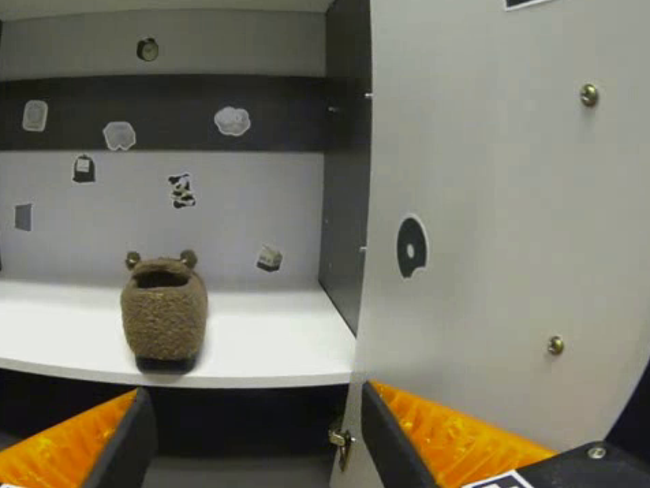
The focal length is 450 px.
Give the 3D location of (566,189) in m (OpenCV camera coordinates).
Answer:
(0.094, -0.020, 0.149)

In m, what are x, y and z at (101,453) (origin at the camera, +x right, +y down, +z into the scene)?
(-0.063, 0.075, 0.106)

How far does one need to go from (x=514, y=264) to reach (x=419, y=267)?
0.317 ft

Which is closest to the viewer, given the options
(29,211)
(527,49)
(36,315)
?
(527,49)

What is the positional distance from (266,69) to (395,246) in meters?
0.408

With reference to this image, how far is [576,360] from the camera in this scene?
0.140 metres

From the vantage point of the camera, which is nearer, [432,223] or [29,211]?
[432,223]

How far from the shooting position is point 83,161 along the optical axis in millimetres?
550

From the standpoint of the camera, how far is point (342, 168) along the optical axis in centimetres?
52.7

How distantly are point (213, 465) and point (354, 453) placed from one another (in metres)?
0.203

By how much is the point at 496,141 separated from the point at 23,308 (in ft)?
1.786

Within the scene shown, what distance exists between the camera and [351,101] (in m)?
0.473

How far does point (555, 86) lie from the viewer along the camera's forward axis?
0.145m

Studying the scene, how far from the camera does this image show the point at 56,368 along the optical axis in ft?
1.143

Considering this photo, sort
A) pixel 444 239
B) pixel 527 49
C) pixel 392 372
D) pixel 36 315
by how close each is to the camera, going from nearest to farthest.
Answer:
1. pixel 527 49
2. pixel 444 239
3. pixel 392 372
4. pixel 36 315

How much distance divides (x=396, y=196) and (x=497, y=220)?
0.119 m

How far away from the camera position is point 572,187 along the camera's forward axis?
0.475 feet

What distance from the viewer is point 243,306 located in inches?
21.78

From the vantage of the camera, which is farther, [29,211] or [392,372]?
[29,211]

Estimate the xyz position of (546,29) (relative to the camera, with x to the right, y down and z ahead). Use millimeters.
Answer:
(95, -92, 140)

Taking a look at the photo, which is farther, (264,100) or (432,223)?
(264,100)

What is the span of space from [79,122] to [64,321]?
326 millimetres

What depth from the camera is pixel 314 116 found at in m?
0.611
